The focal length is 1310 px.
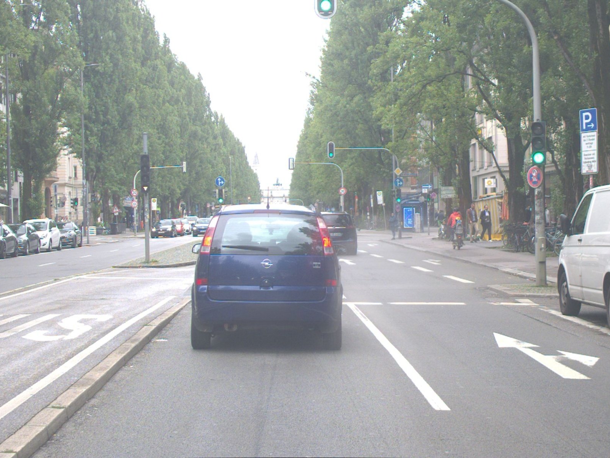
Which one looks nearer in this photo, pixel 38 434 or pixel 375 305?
pixel 38 434

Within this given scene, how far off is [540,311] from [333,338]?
7380 millimetres

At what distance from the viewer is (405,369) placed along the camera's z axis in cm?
1292

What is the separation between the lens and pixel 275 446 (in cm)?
856

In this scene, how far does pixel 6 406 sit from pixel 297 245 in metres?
5.24

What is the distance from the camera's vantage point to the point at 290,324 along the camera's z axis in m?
13.5

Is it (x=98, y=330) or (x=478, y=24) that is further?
(x=478, y=24)

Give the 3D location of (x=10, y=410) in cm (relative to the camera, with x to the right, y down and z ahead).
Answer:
(-209, 128, 926)

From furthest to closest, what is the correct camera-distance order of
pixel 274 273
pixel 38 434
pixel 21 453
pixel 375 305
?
1. pixel 375 305
2. pixel 274 273
3. pixel 38 434
4. pixel 21 453

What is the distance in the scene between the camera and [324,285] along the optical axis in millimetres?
13721

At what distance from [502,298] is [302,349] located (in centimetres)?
997

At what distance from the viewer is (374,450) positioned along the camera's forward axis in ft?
28.6

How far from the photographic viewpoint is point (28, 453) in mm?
7672

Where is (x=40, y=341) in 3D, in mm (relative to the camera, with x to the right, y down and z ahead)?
(-2917, 1232, 14411)

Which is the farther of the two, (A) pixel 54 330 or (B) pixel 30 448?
(A) pixel 54 330

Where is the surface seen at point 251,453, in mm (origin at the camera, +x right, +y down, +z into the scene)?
(-340, 1419, 8338)

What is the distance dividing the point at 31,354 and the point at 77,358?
69cm

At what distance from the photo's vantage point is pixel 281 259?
45.0 ft

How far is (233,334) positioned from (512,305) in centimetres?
864

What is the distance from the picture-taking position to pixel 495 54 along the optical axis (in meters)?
54.7

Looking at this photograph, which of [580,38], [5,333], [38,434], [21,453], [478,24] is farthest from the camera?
[478,24]

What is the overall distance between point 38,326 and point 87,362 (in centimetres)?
409

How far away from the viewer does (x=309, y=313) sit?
1360 centimetres
